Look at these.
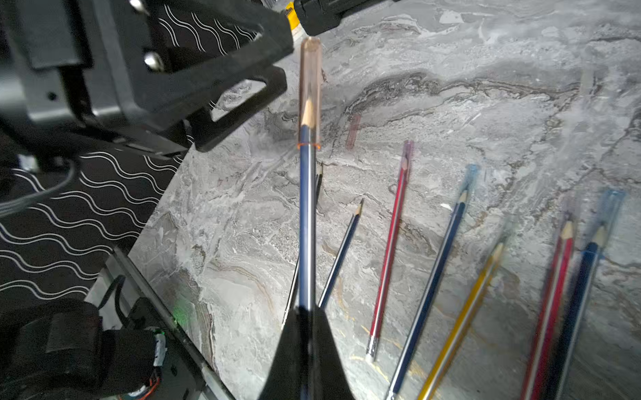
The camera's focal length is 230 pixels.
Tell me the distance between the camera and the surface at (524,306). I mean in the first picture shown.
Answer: About 167 mm.
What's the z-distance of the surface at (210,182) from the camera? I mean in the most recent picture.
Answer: About 416 mm.
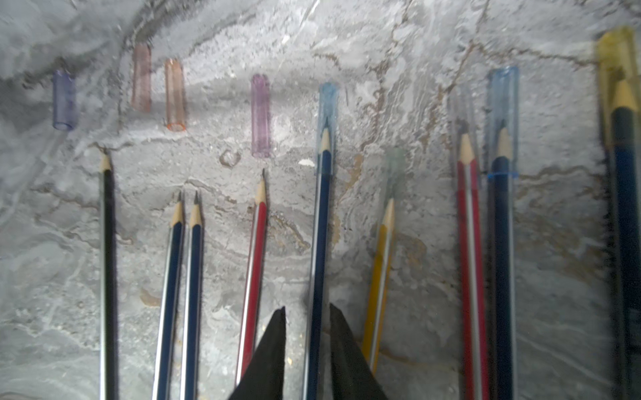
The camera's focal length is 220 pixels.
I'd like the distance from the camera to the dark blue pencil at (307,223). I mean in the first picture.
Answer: About 98 mm.
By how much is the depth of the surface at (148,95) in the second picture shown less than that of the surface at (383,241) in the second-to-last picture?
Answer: 66 mm.
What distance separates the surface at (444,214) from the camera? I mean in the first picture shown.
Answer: About 214 mm.
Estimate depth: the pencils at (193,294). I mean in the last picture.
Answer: About 126 mm.
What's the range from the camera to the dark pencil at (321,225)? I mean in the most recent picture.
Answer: About 112 mm.
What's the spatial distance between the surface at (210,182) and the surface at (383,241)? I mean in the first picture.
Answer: About 332 mm.
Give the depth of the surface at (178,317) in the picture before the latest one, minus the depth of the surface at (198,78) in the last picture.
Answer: 166 mm.
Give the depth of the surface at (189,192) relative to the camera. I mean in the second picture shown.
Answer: About 140 mm.
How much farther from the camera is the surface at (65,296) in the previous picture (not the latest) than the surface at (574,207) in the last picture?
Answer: 342 mm.
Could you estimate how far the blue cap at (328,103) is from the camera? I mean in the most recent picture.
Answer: About 127 mm.
